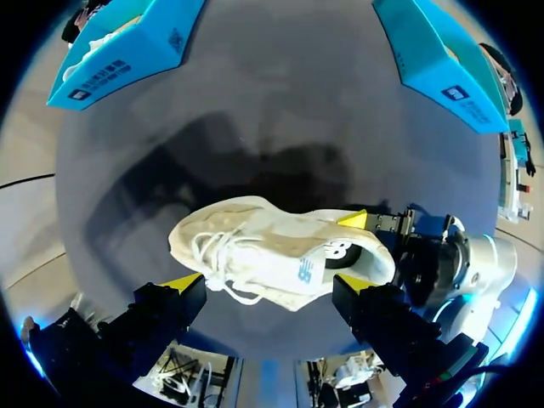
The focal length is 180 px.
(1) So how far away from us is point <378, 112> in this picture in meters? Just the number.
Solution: 0.225
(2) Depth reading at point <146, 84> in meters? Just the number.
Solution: 0.218
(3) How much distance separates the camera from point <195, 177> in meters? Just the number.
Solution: 0.253
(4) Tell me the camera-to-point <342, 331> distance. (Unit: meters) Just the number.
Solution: 0.311
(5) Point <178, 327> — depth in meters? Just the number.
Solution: 0.061
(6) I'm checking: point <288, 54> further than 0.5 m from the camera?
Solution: no
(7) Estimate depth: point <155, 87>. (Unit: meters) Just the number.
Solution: 0.221
